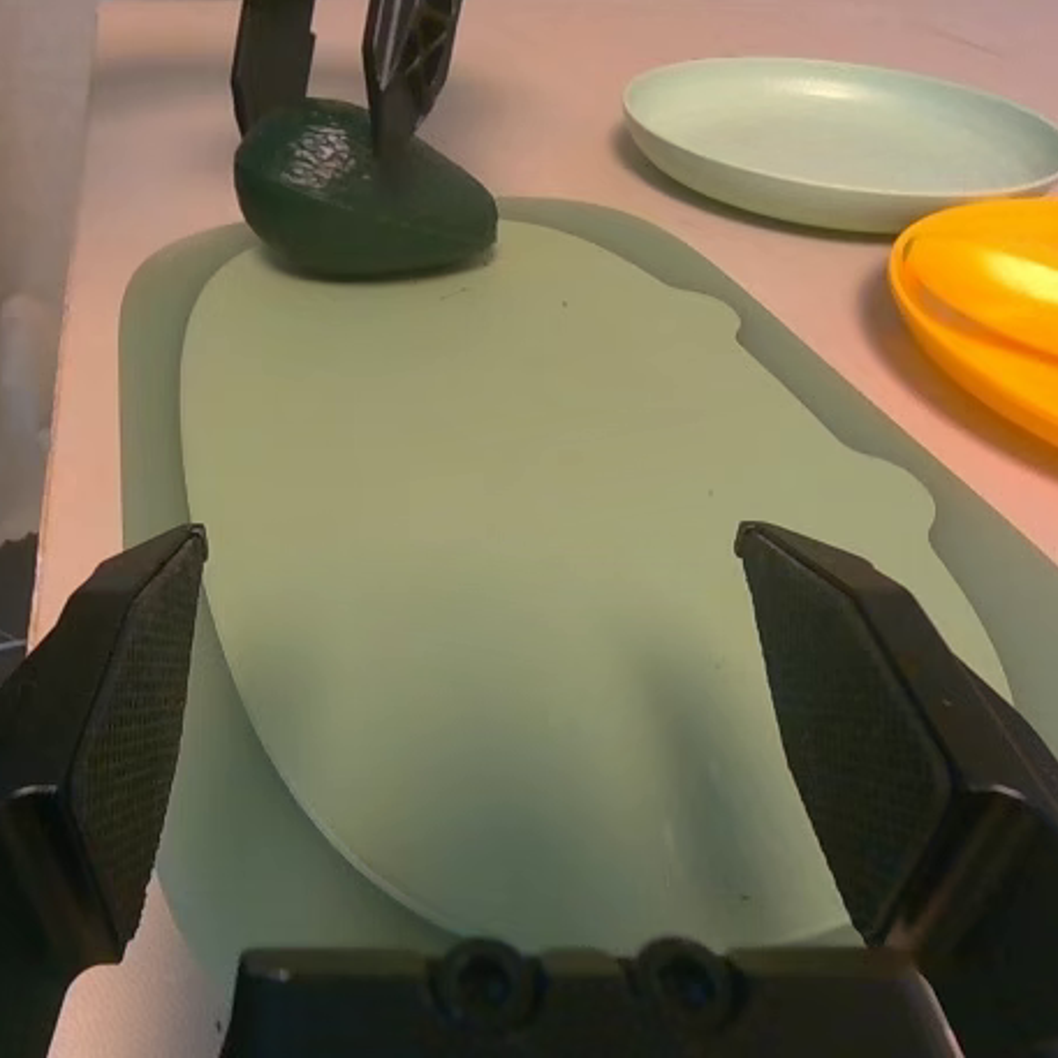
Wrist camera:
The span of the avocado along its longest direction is 8.6 centimetres.
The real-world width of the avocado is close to 5.5 centimetres.
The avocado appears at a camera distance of 30.4 centimetres.
